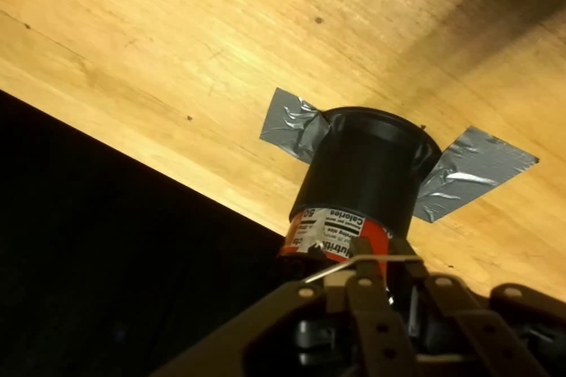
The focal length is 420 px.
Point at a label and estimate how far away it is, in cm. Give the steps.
Position in the image: (324, 227)
Edges: (333, 259), (339, 210)
Size in pixels = sqrt((339 - 333)^2 + (259 - 210)^2) = 49 px
Actual size ≈ 3.1 cm
Depth = focal length * actual size / size in pixels = 420 * 3.1 / 49 = 26.6 cm
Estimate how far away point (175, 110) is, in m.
0.339
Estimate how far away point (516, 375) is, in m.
0.080
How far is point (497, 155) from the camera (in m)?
0.264
